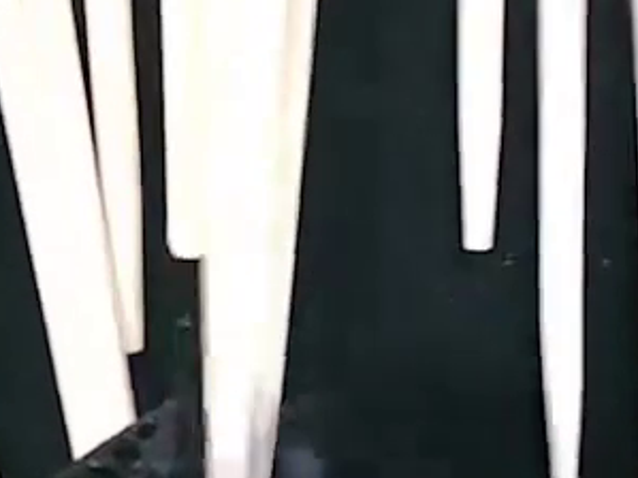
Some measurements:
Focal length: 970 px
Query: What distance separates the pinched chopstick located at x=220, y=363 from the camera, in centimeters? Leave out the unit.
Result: 13.4
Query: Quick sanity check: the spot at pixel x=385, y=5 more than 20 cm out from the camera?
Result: no
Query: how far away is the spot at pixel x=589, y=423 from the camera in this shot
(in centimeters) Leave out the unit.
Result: 14.9
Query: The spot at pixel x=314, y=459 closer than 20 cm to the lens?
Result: yes
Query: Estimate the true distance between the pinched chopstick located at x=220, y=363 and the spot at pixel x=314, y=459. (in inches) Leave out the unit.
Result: 0.9
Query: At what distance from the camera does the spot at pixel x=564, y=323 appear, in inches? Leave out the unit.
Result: 5.6
